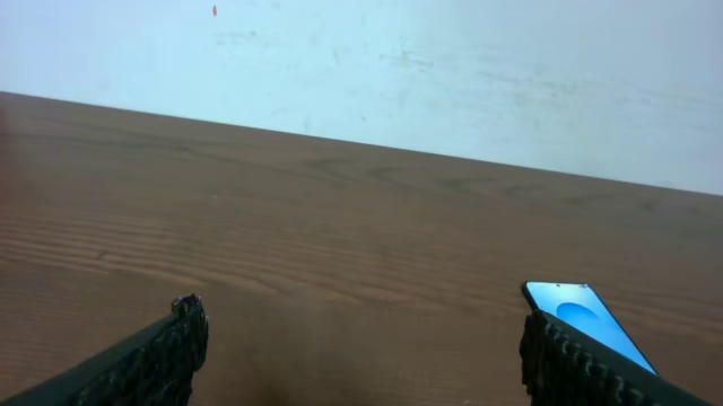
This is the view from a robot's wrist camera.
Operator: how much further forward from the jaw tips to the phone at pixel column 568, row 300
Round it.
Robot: 21 centimetres
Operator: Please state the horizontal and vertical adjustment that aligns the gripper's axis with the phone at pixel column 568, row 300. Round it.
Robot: 20 centimetres to the right and 17 centimetres down
